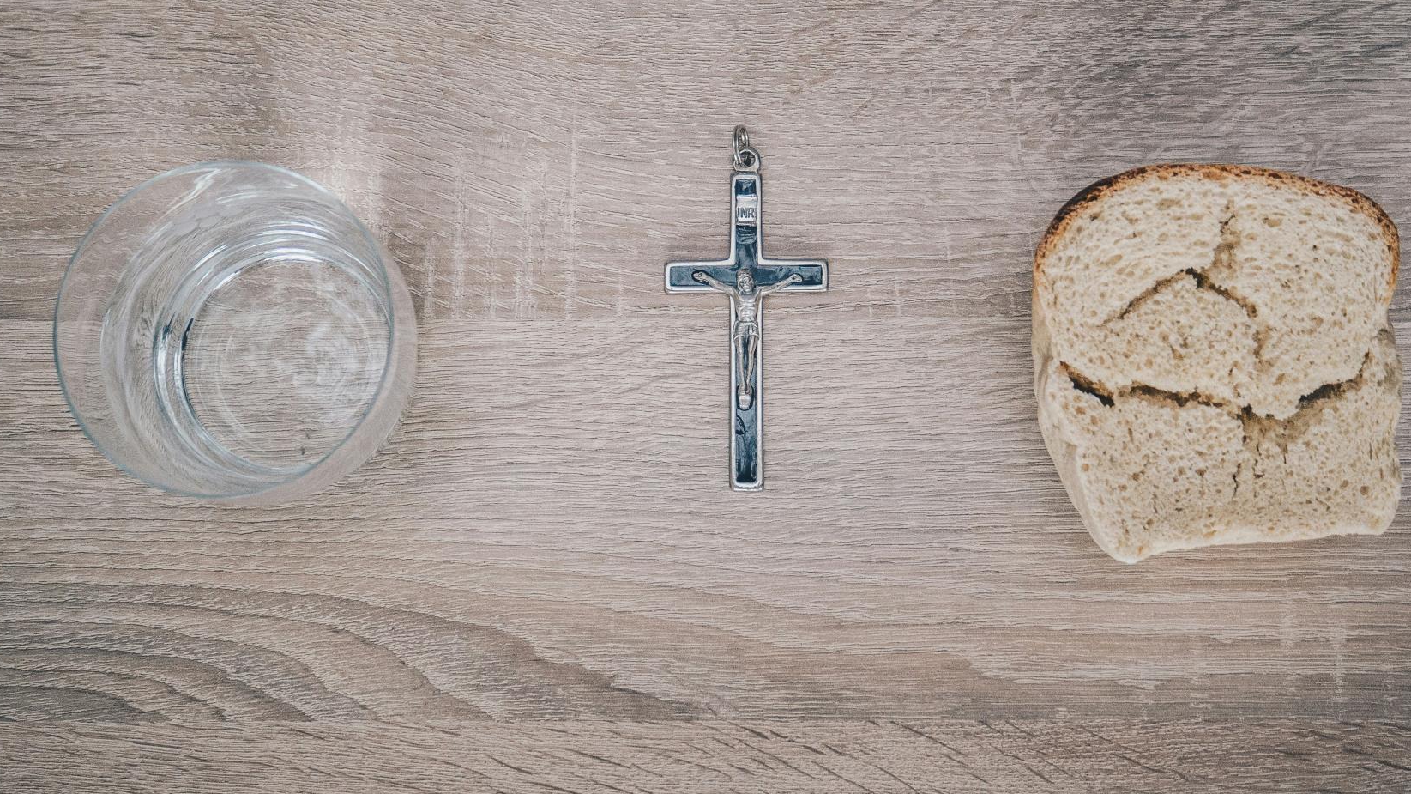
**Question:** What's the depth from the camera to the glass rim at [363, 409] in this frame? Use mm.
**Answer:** The depth is 256 mm.

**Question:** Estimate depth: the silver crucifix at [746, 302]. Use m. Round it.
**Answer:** Approximately 0.27 m.

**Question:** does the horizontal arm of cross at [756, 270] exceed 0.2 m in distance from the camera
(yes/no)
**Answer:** Yes.

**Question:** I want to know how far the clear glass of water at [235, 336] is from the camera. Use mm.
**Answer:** 279 mm.

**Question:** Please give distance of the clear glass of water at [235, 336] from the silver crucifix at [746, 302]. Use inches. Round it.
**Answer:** Roughly 5 in in a straight line.

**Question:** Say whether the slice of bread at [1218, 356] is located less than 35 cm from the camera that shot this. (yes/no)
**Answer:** Yes.

